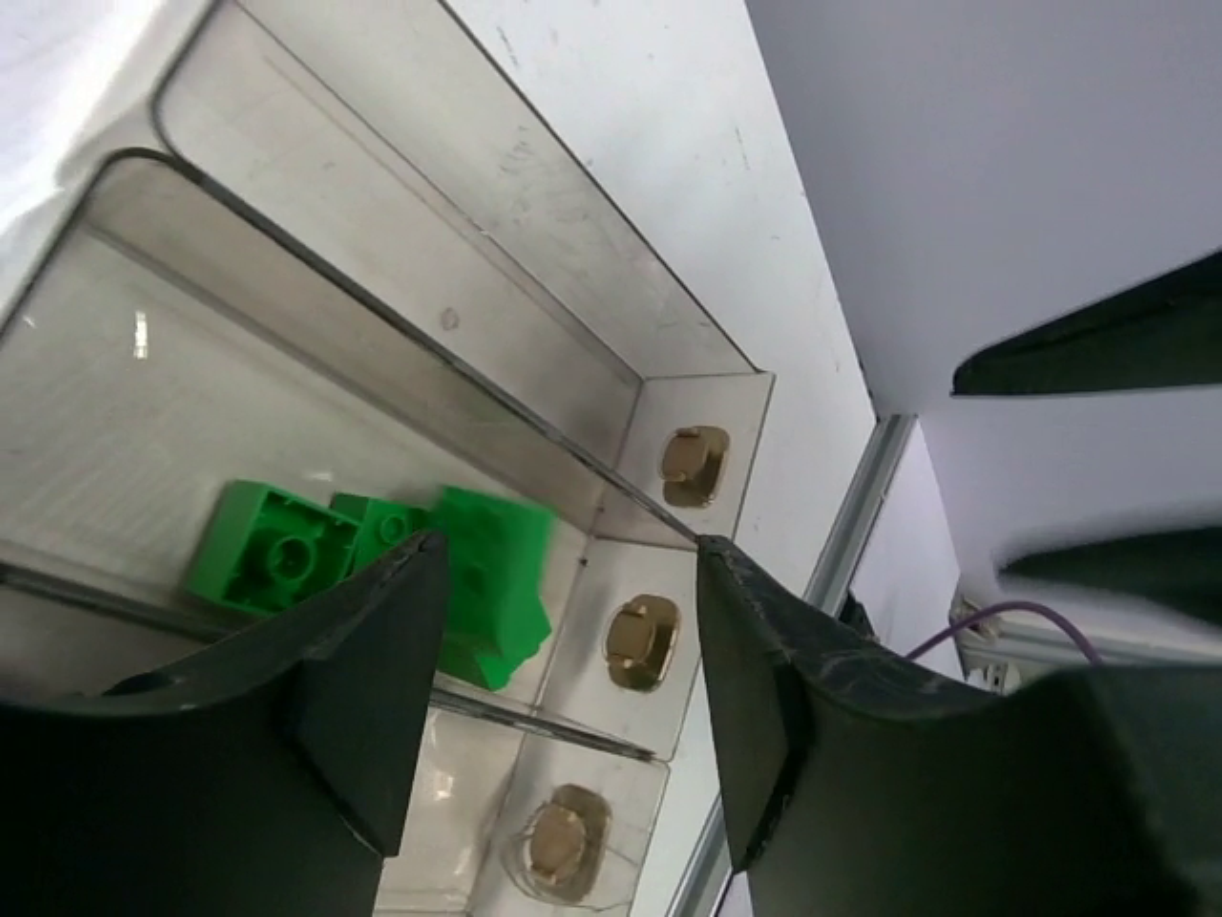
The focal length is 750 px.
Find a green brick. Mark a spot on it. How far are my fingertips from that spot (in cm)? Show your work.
Where the fingertips would meet: pixel (569, 550), depth: about 14.9 cm
Green brick: pixel (273, 549), depth: about 19.5 cm
Ahead = object depth - fingertip depth = 19.5 - 14.9 = 4.6 cm
Right of the fingertips: about -7.9 cm
Down from the fingertips: about 0.5 cm
Distance = sqrt(ahead^2 + right^2 + down^2) = sqrt(4.6^2 + (-7.9)^2 + 0.5^2) = 9.2 cm
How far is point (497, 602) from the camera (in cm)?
23.1
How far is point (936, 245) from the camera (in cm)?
52.1
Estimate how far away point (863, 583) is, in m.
0.570
